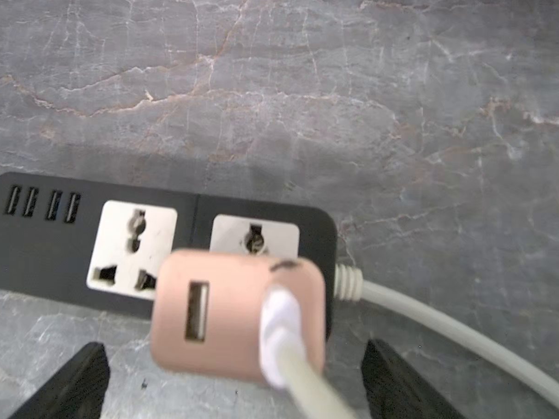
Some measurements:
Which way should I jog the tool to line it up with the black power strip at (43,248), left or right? left
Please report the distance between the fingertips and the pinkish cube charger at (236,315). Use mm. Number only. 35
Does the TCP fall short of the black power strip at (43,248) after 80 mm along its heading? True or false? False.
